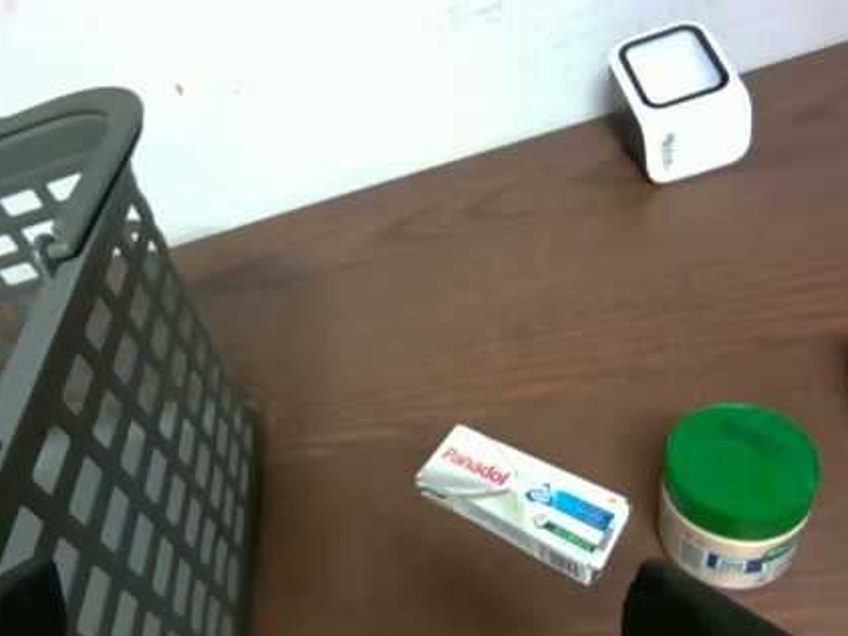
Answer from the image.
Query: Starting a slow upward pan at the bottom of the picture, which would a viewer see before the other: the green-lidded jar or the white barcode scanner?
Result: the green-lidded jar
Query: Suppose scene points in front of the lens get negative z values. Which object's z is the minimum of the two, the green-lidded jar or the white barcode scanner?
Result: the white barcode scanner
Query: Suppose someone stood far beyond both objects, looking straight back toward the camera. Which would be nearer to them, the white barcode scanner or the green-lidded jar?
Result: the white barcode scanner
